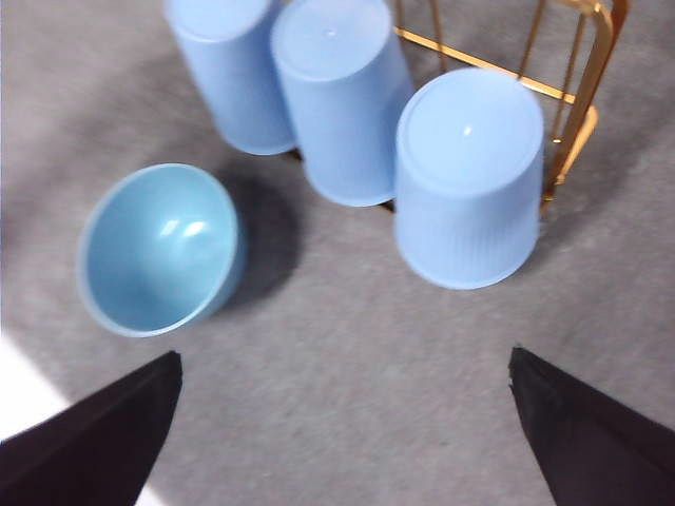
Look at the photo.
deeper object, the bowl located at (159, 248) vs the point at (172, 52): The point at (172, 52).
estimated depth of the point at (274, 396): 33.3 centimeters.
the point at (252, 206) distance from viewpoint: 37.5 centimeters.
the point at (124, 205) distance from viewpoint: 34.6 centimeters.
camera-to-point at (331, 461) distance: 31.3 centimeters.
the point at (485, 225) camera range: 20.5 centimeters.
range to the point at (641, 192): 29.9 centimeters.
direct distance the bowl located at (159, 248)–the point at (274, 396): 14.6 centimeters.
